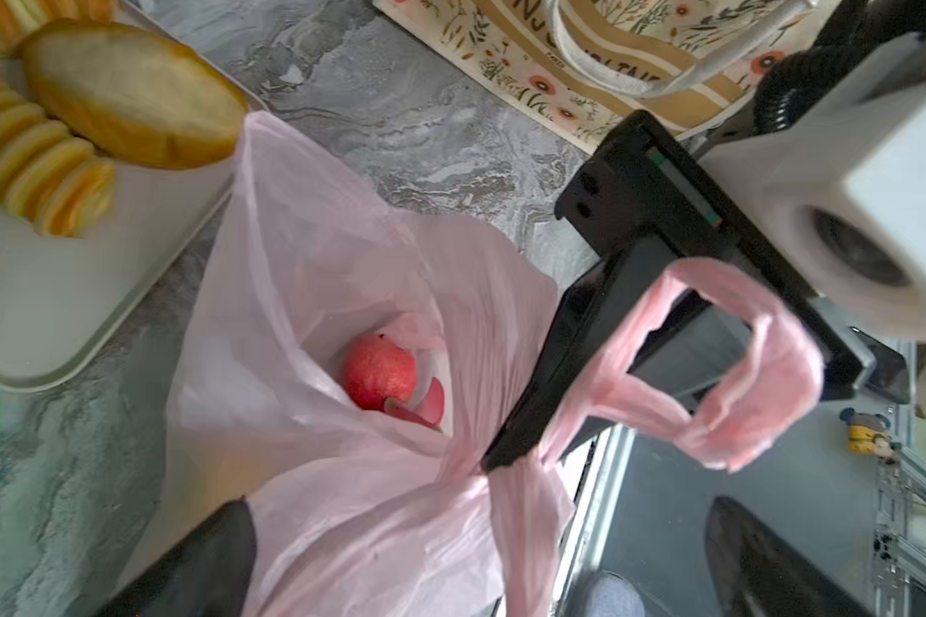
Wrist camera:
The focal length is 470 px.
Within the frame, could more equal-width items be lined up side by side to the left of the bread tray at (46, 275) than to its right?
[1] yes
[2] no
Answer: [2]
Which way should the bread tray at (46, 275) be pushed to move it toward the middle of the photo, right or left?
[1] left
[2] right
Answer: [2]
